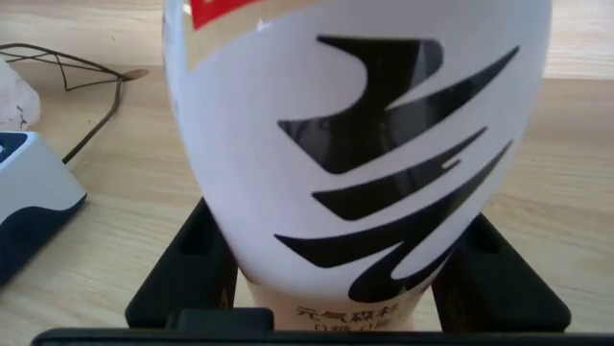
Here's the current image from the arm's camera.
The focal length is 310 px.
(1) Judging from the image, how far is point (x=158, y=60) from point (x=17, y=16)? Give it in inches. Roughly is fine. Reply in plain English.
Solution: A string stretched from point (x=158, y=60) to point (x=17, y=16) would measure 11 in.
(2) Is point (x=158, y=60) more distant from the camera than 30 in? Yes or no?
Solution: no
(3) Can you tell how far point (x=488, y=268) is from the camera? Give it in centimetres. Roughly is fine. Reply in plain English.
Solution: In this image, the depth of point (x=488, y=268) is roughly 7 cm.
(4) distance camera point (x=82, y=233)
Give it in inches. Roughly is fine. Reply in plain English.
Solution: Point (x=82, y=233) lies at roughly 9 in from the camera.
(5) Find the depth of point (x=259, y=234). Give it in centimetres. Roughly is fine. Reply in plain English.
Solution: The camera sees point (x=259, y=234) at a depth of 7 cm.
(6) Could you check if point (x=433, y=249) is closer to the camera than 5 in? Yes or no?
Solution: yes
